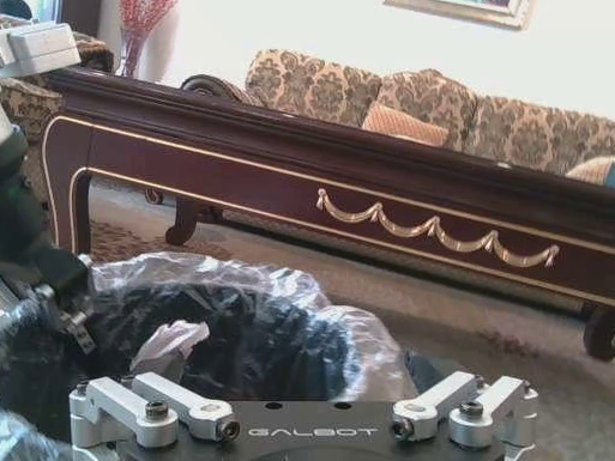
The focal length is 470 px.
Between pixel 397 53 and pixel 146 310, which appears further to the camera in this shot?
pixel 397 53

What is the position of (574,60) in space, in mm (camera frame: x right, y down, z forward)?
(1488, -948, 2764)

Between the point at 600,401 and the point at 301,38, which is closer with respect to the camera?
the point at 600,401

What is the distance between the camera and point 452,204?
895mm

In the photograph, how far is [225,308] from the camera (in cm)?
36.2

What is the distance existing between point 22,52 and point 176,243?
1.485 m

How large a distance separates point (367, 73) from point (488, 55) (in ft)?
2.394

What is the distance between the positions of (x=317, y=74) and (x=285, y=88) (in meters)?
0.187

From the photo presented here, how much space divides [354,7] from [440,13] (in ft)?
1.635

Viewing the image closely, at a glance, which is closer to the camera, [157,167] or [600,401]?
[157,167]

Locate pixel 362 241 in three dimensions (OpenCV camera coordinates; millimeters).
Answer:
(107, 22, 935)

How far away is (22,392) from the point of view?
11.10 inches

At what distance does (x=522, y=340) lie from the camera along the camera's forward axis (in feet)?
5.248

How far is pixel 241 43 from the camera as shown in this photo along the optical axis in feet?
9.791

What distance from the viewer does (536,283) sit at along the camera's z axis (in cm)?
90.6

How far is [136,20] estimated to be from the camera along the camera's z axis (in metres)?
2.885

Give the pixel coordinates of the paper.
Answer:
(169,344)

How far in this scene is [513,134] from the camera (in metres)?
2.546
